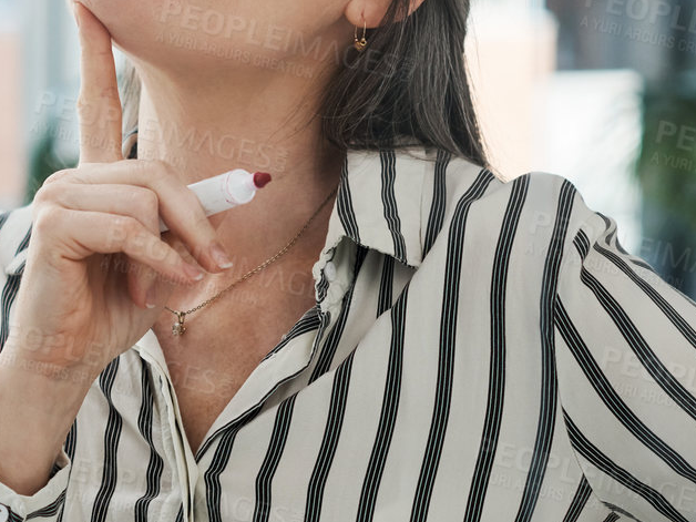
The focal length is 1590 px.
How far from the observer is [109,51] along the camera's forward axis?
1.03 m

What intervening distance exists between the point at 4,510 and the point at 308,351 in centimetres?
22

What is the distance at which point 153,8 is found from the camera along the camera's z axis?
3.22ft

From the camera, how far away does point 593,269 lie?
1014 millimetres

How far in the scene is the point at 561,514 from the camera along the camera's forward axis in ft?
3.41

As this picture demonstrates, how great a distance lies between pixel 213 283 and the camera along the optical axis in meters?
1.10

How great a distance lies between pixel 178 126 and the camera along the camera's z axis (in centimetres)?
108

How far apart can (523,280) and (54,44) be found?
1922 millimetres

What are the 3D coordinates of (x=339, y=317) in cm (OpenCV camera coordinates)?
(-1, 4, 103)

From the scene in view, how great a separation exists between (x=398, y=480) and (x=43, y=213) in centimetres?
28

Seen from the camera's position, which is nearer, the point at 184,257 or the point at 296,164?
the point at 184,257

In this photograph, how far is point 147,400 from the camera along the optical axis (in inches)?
40.7

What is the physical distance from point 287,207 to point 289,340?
131 mm

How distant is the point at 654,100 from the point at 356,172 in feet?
6.82

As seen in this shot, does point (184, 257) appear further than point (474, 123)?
No

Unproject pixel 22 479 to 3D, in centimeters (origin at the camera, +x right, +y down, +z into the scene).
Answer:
(-19, 13, 93)

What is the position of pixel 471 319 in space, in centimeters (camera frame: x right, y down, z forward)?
(8, 4, 102)

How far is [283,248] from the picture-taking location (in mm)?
1104

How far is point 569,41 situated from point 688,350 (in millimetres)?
2407

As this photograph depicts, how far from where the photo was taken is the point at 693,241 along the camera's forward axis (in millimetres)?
3198
